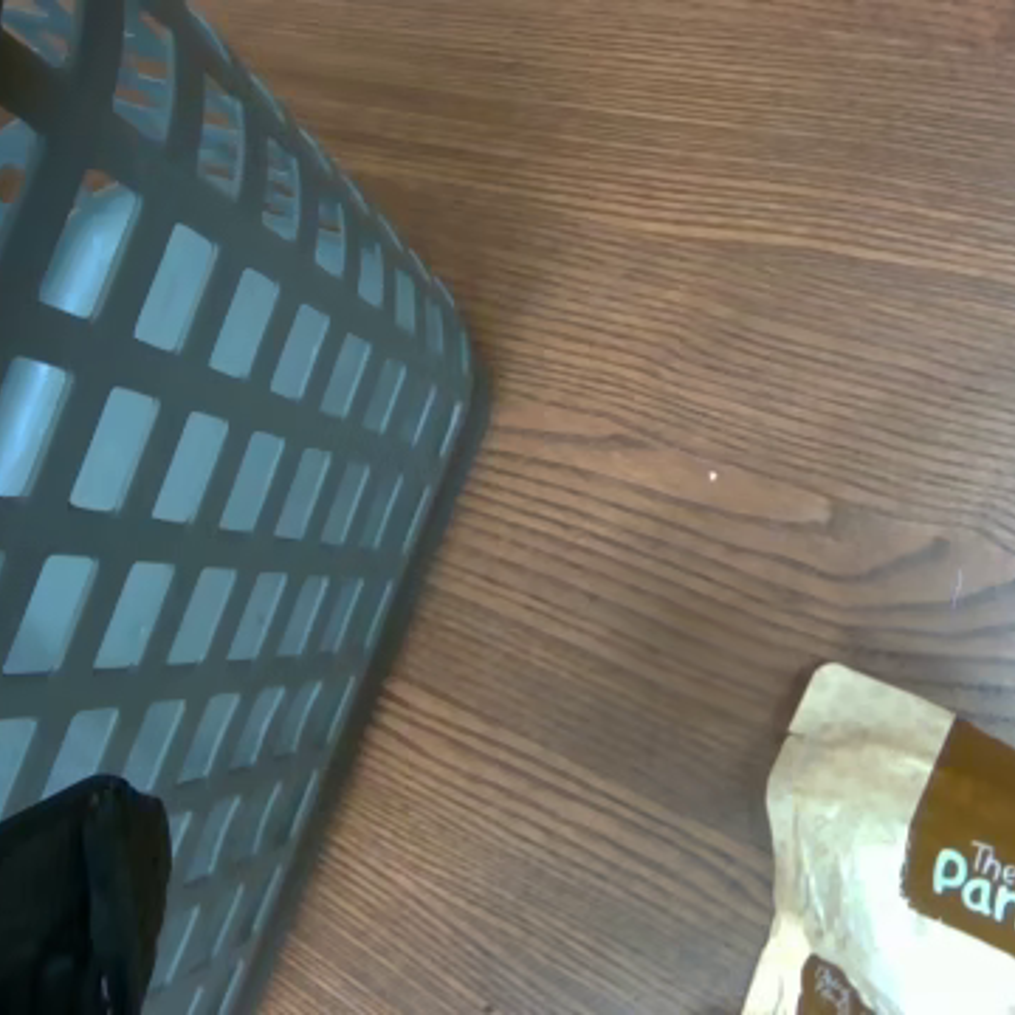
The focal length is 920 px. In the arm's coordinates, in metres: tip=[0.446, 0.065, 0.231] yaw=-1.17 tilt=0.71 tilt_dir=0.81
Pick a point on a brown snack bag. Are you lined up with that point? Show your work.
Brown snack bag: pixel (906, 799)
Going straight down, the gripper lands at: (798, 730)
Offset right in the picture ≈ 0.033 m
Offset up in the picture ≈ -0.018 m
Picture right, in the arm's axes = (cos(yaw), sin(yaw)) = (cos(-1.17), sin(-1.17)) = (0.390, -0.921)
Picture up, in the arm's axes = (-sin(yaw), cos(yaw)) = (0.921, 0.390)
Move = offset right × picture right + offset up × picture up = 0.033 × (0.390, -0.921) + (-0.018) × (0.921, 0.390) = (-0.004, -0.037) m
Goal = tip + move = (0.446, 0.065) + (-0.004, -0.037) = (0.442, 0.028) m
Distance to move = √((-0.004)² + (-0.037)²) = 0.037 m
Lined up (within 0.02 m)? 0.037 ≥ 0.02, so no
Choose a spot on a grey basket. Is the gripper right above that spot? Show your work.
Grey basket: pixel (85, 398)
Going straight down, the gripper lands at: (798, 730)
Offset right in the picture ≈ -0.115 m
Offset up in the picture ≈ 0.068 m
Picture right, in the arm's axes = (cos(yaw), sin(yaw)) = (cos(-1.17), sin(-1.17)) = (0.390, -0.921)
Picture up, in the arm's axes = (-sin(yaw), cos(yaw)) = (0.921, 0.390)
Move = offset right × picture right + offset up × picture up = -0.115 × (0.390, -0.921) + 0.068 × (0.921, 0.390) = (0.018, 0.132) m
Goal = tip + move = (0.446, 0.065) + (0.018, 0.132) = (0.464, 0.197) m
Distance to move = √(0.018² + 0.132²) = 0.133 m
Lined up (within 0.02 m)? 0.133 ≥ 0.02, so no
